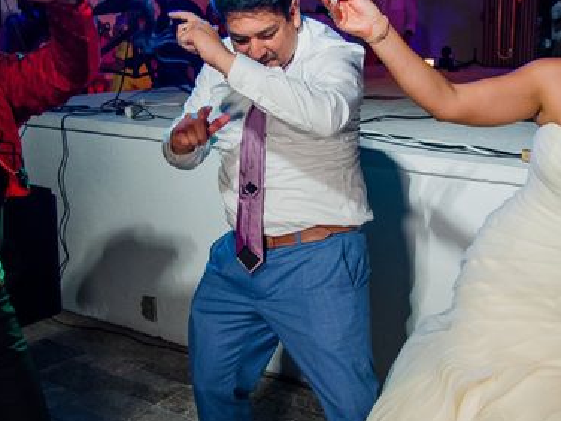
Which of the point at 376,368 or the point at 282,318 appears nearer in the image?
the point at 282,318

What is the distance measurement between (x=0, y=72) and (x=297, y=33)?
2.77 ft

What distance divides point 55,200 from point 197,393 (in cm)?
224

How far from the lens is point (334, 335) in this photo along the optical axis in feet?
7.13

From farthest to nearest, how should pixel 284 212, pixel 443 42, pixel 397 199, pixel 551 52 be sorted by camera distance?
pixel 443 42
pixel 551 52
pixel 397 199
pixel 284 212

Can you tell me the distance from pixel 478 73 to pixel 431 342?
710cm

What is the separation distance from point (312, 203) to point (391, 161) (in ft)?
3.10

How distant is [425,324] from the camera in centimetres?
203

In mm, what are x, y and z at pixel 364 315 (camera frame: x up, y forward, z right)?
(-297, 2242, 239)

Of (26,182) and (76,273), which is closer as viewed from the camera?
(26,182)

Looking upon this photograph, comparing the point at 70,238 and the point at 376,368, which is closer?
the point at 376,368

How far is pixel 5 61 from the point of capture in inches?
82.0

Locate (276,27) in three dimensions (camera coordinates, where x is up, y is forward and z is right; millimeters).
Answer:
(516, 2186, -10)

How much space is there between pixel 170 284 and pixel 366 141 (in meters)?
1.33

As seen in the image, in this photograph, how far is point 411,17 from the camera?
9020mm

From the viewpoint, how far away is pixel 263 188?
226 centimetres

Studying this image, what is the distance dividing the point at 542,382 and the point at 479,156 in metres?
1.45

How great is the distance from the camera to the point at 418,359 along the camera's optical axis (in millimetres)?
1898

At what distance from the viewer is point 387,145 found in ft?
10.5

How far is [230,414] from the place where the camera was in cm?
245

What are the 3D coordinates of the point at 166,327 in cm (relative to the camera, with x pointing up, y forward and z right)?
(-60, 408, -59)

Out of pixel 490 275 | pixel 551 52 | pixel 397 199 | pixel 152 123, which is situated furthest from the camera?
pixel 551 52

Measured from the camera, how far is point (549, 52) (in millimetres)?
8321
